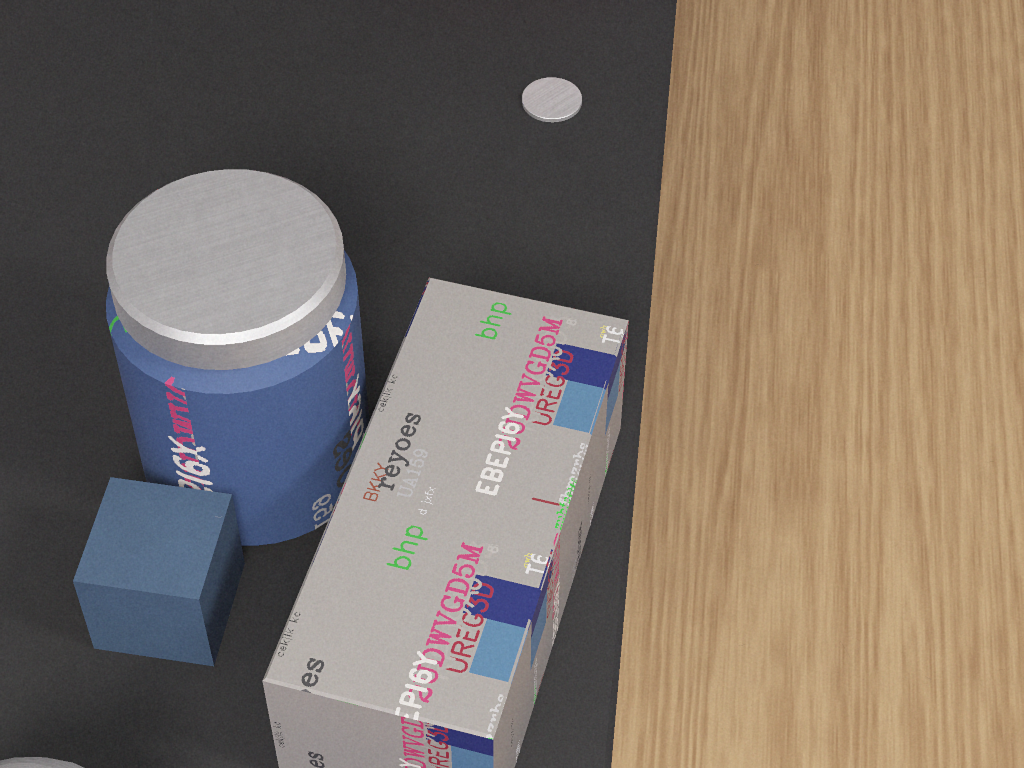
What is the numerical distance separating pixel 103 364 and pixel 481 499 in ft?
0.554

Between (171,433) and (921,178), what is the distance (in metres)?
1.247

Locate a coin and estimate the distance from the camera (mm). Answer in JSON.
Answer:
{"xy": [551, 99], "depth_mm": 742}

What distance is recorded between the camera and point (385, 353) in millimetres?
667

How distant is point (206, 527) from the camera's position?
1.897 ft

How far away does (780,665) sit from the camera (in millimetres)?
1416

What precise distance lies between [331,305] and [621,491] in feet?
0.417

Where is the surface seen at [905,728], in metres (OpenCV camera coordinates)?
(0.275, 0.241, 1.385)

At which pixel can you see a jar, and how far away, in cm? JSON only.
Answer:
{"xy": [240, 346], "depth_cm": 54.2}

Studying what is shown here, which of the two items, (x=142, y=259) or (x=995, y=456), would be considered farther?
(x=995, y=456)

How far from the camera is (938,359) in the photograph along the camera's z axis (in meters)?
1.593

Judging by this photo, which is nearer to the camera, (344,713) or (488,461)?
(344,713)

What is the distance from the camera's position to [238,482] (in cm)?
58.6

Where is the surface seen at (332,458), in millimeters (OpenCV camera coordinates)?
(-54, 22, 597)

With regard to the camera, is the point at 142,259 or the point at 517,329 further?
the point at 517,329

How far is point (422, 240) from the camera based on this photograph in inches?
27.55

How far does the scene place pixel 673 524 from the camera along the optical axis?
149.2 centimetres

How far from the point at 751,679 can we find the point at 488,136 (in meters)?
0.762

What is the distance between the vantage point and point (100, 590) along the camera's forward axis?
56.8 cm
